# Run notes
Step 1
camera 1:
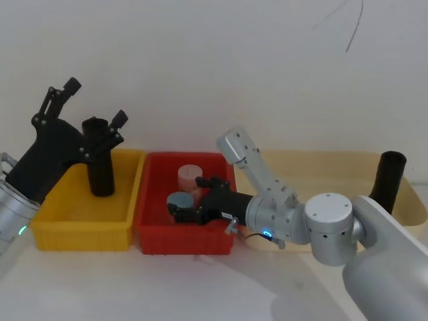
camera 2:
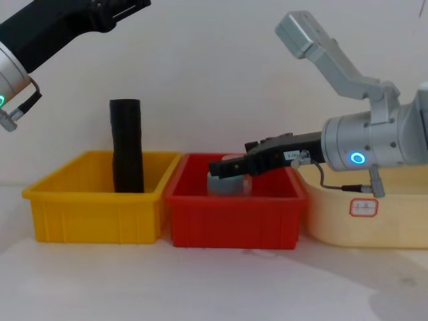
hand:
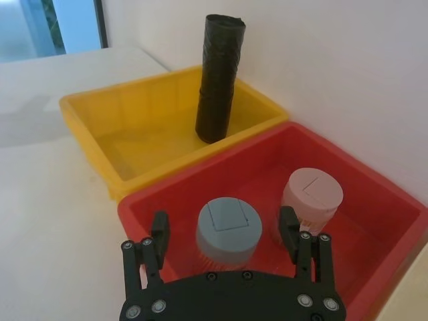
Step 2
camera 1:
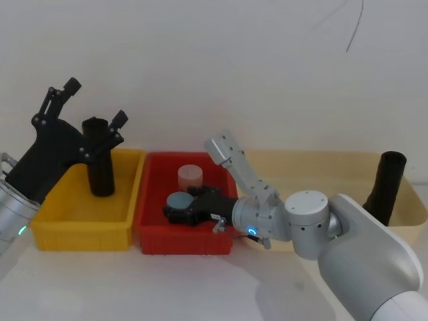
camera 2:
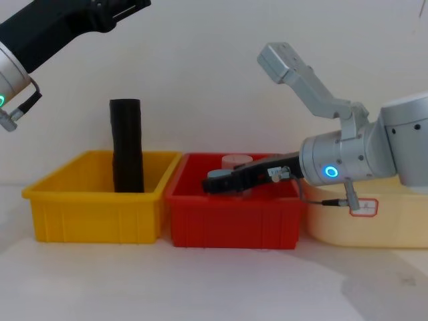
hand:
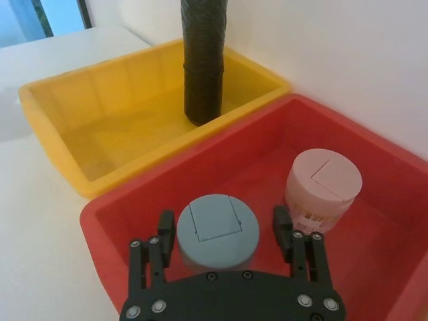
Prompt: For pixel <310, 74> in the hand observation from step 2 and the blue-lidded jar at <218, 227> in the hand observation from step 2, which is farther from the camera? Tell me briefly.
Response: That's pixel <310, 74> in the hand observation from step 2.

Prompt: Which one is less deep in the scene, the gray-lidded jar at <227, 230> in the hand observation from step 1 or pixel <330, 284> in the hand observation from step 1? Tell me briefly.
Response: I'd say pixel <330, 284> in the hand observation from step 1.

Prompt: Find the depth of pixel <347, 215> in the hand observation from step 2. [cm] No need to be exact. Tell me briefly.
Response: It's roughly 25 centimeters from the lens.

